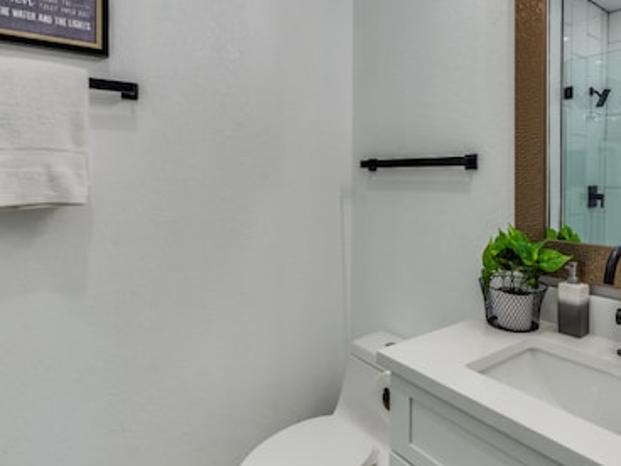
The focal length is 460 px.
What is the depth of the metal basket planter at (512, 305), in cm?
116.4
